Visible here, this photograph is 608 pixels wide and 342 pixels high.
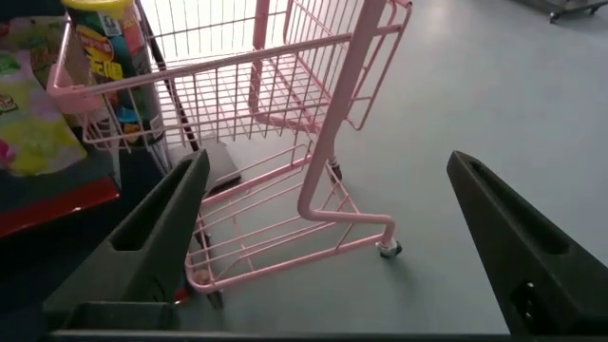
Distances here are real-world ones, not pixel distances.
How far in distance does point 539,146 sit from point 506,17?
1342 mm

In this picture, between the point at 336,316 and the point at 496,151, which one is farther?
the point at 496,151

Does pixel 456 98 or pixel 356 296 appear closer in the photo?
pixel 356 296

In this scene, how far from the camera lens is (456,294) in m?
0.997

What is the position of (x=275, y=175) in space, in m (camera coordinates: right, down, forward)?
(-0.088, 0.006, 1.058)

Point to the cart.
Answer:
(323, 123)

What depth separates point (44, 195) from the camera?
53.9 centimetres

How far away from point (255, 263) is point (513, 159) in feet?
3.961

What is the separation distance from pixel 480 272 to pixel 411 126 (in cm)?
71.3

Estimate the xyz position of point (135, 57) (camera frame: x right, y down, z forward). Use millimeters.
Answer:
(-200, -140, 371)

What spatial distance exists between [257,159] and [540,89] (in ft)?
5.205

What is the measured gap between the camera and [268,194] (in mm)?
1185

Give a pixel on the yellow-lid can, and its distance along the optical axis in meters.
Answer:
(104, 47), 0.351 meters

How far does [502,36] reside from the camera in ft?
6.671

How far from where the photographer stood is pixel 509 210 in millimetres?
90

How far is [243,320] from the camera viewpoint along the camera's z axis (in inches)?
36.47

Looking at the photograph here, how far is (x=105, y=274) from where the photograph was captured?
0.069 meters

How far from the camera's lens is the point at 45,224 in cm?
55.3

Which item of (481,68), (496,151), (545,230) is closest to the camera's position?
(545,230)
